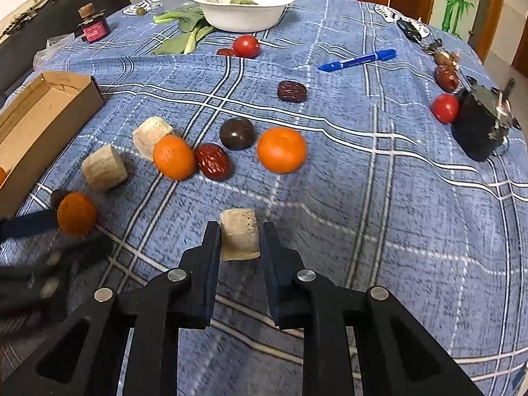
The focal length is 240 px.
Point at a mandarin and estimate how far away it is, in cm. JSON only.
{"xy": [281, 148], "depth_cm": 15.7}
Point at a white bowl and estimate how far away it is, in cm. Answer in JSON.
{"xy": [229, 17], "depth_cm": 27.9}
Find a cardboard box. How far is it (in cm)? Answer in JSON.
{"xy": [40, 136], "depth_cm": 18.3}
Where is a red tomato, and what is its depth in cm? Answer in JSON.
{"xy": [246, 47], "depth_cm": 25.5}
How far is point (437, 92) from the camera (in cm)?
20.5
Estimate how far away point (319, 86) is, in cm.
21.7
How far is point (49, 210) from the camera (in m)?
0.15
